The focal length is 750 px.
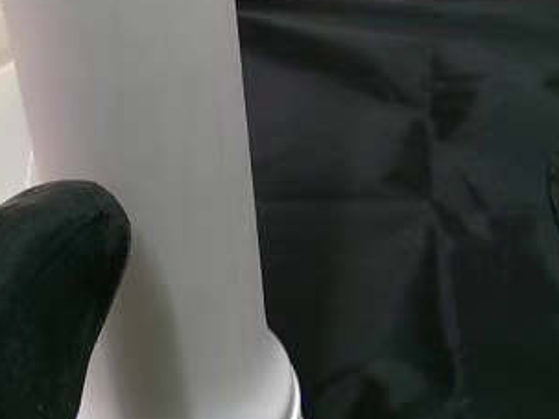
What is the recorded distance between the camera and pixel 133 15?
99 millimetres

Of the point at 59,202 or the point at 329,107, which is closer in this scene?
the point at 59,202

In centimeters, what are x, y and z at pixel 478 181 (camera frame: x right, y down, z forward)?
(10.1, -1.5, 37.6)

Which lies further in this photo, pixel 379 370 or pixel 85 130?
pixel 379 370

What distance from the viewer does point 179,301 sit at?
119 mm

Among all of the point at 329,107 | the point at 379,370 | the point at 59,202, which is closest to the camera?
the point at 59,202

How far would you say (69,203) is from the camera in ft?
0.291

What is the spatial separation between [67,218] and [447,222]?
279 mm

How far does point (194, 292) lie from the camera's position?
0.120 m

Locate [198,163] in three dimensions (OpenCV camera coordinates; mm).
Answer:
(-12, -7, 111)

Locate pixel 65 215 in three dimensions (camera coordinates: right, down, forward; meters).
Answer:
(-0.025, 0.001, 0.086)

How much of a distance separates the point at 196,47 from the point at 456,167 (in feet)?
0.995

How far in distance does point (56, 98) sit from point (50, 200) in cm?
2.3

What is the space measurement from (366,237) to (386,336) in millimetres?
67

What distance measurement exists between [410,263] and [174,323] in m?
0.208

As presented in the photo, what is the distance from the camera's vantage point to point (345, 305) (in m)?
0.293

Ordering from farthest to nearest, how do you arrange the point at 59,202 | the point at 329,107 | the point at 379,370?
the point at 329,107
the point at 379,370
the point at 59,202

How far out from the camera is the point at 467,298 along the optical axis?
0.297 m

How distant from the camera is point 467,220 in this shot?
1.137 ft

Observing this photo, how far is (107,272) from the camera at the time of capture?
0.094 meters

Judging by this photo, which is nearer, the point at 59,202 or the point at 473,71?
the point at 59,202

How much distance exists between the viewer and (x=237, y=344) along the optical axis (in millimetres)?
132
